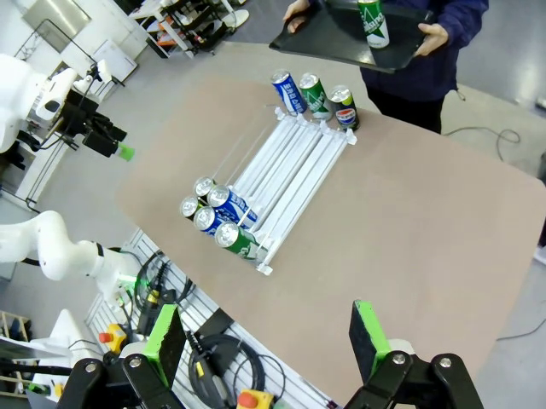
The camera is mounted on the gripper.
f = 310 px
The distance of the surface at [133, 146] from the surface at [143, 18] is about 1.86 m.
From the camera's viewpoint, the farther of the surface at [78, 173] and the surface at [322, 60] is the surface at [78, 173].
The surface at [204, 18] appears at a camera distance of 2.57 m.
